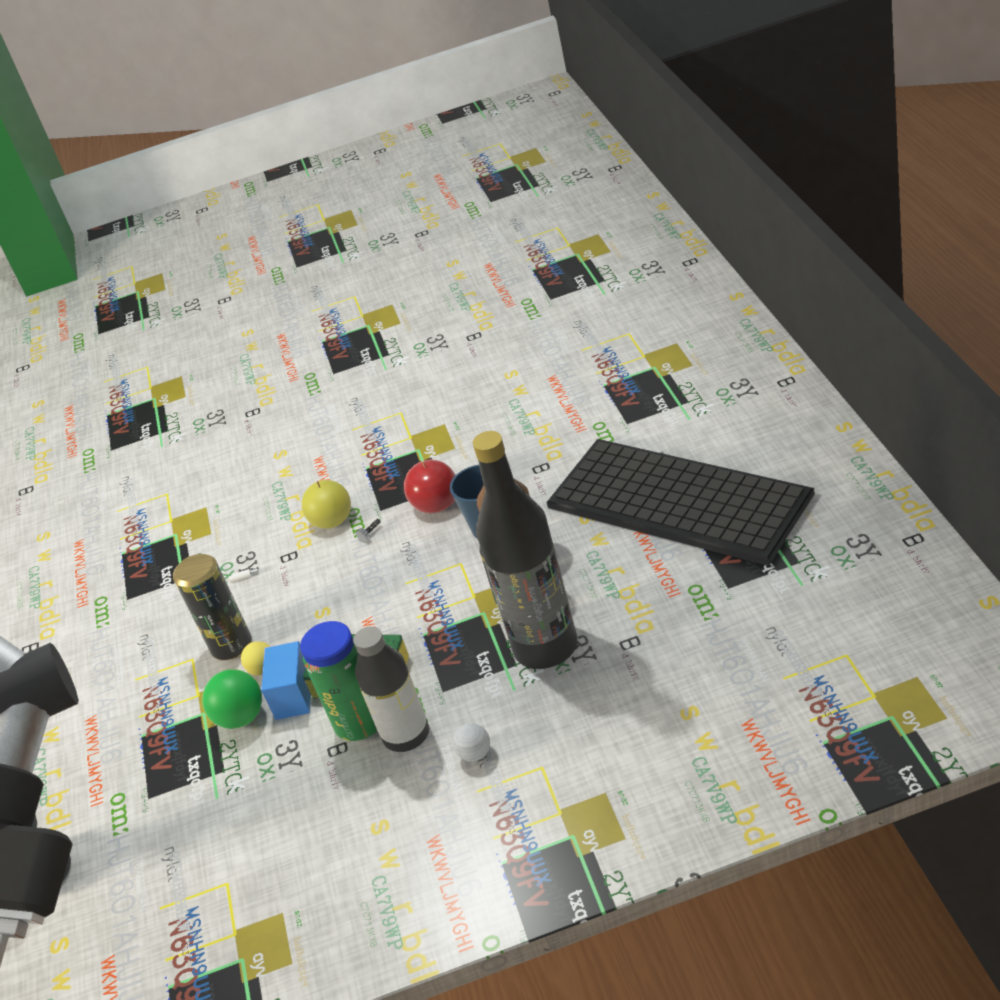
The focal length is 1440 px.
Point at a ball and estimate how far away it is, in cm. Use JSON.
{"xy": [254, 657], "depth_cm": 167.0}
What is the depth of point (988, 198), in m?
3.610
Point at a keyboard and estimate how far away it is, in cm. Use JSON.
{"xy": [683, 500], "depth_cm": 174.2}
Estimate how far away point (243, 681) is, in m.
1.610
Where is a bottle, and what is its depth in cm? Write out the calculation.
Location: (522, 563)
Edges: (484, 558), (552, 540)
Size in the image = √((552 - 484)² + (558 - 540)²) = 70 px
Actual size ≈ 7.5 cm
Depth = focal length × actual size / size in the image = 1440 × 7.5 / 70 = 154.3 cm
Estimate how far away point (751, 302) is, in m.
2.050
